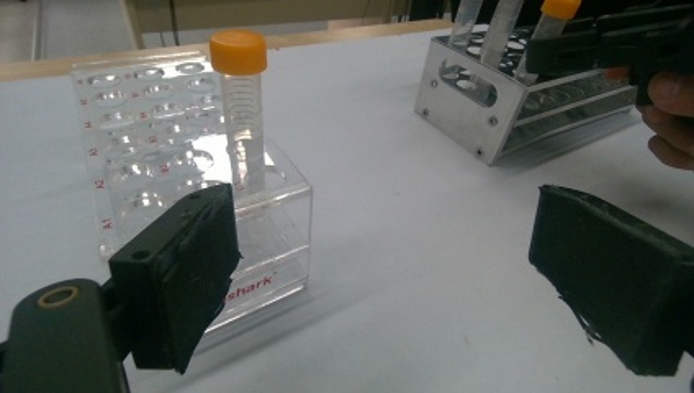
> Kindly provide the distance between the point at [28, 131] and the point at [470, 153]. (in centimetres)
35.8 centimetres.
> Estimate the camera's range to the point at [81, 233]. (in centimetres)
20.8 centimetres.
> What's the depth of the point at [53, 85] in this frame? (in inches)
12.8 inches.
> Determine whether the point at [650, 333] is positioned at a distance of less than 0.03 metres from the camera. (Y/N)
N.
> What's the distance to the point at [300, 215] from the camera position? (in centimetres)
16.5 centimetres.
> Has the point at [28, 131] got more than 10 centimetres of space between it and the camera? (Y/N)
Y.
